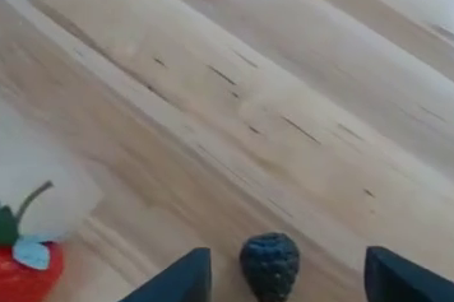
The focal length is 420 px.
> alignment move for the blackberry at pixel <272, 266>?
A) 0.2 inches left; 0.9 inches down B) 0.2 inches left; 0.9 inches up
A
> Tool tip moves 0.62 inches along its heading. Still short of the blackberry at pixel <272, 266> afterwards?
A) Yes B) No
A
